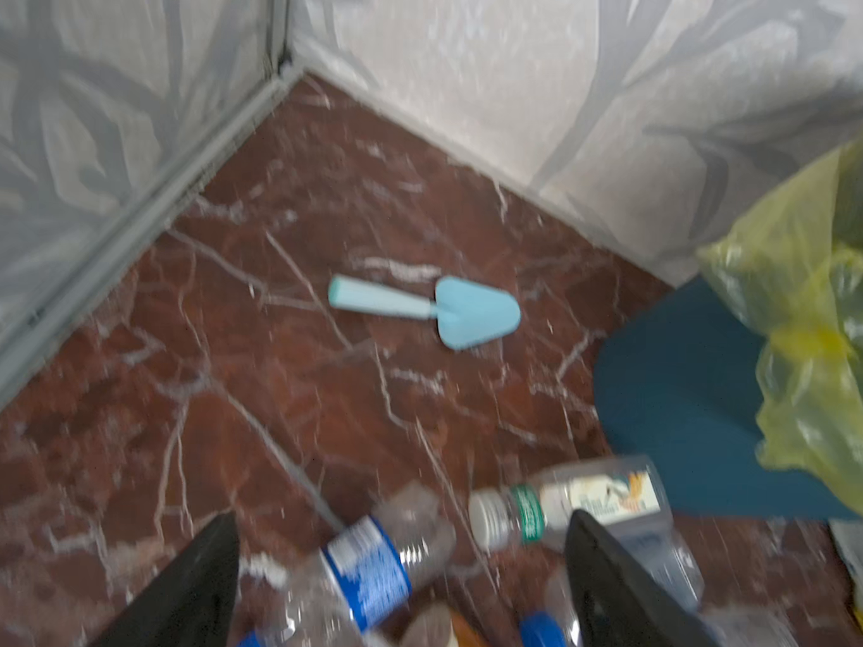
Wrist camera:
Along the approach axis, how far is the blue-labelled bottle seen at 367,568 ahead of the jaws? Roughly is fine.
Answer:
About 11 cm along the axis.
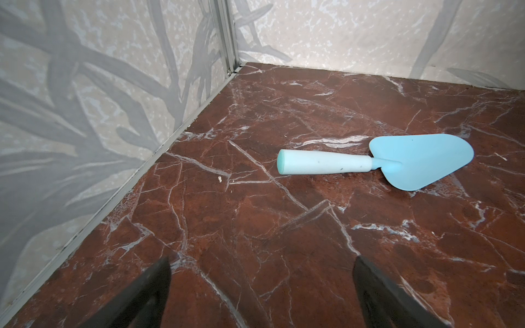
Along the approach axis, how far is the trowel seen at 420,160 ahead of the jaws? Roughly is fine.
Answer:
About 12 cm along the axis.
